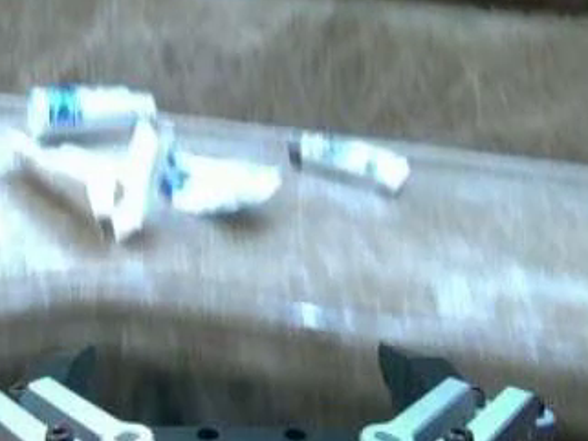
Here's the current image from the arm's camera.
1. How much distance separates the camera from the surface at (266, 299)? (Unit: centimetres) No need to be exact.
36
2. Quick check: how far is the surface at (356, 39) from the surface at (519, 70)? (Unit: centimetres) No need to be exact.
18
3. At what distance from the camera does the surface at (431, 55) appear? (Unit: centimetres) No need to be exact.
69
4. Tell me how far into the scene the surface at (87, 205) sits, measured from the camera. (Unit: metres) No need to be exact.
0.43
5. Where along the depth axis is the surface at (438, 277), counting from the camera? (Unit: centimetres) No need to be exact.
42
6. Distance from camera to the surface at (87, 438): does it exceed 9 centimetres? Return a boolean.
True
